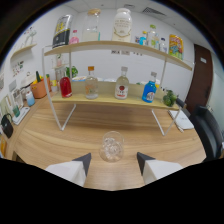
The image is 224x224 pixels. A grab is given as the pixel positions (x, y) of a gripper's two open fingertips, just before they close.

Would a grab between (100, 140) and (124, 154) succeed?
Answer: Yes

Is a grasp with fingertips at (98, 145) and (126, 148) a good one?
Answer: Yes

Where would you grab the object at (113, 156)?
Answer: [[98, 145], [126, 148]]

